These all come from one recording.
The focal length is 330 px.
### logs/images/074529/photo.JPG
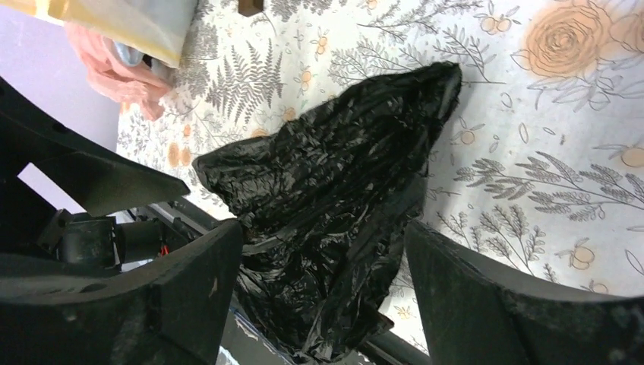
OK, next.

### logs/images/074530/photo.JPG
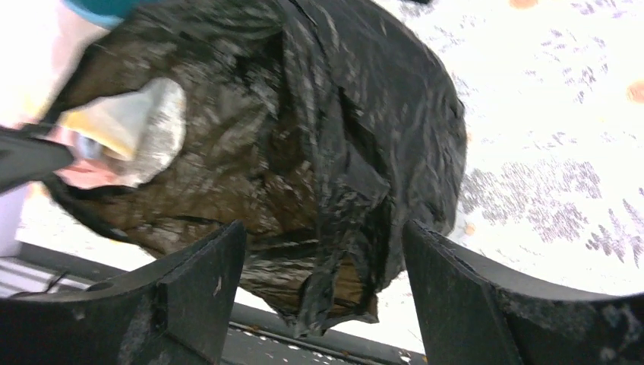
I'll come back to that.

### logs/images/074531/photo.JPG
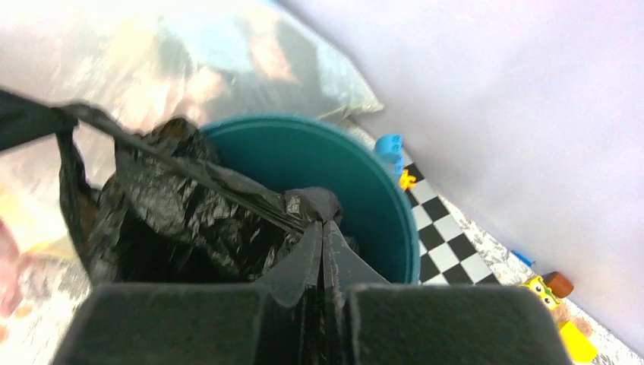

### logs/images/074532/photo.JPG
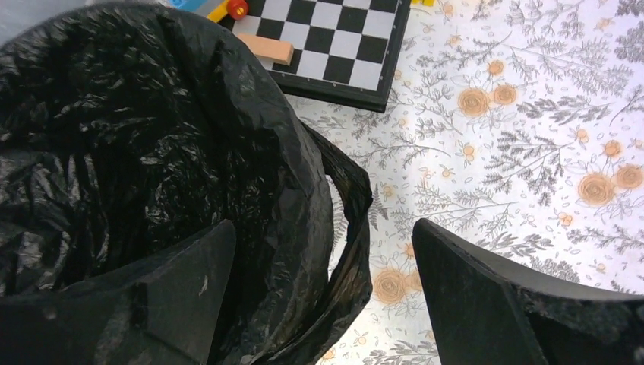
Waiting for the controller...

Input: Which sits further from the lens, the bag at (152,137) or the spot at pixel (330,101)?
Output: The spot at pixel (330,101).
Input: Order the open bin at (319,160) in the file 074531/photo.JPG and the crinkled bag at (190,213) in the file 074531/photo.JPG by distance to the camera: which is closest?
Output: The crinkled bag.
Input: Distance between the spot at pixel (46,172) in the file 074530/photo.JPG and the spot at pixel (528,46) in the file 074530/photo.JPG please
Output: About 52.0 cm.
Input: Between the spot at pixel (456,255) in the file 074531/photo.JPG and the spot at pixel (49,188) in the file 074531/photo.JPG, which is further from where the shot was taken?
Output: The spot at pixel (456,255) in the file 074531/photo.JPG.
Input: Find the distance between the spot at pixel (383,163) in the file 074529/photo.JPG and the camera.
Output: About 20.7 cm.
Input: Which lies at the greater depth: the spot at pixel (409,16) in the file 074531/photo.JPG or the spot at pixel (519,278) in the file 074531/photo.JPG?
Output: The spot at pixel (519,278) in the file 074531/photo.JPG.
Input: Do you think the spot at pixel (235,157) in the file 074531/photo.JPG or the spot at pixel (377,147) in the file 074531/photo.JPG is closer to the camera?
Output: The spot at pixel (235,157) in the file 074531/photo.JPG.
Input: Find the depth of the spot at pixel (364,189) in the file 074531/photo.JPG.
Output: About 31.4 cm.
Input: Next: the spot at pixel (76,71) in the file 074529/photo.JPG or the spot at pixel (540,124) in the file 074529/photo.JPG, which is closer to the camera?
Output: The spot at pixel (540,124) in the file 074529/photo.JPG.
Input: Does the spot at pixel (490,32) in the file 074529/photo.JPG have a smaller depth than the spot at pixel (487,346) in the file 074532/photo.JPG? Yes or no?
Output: No.
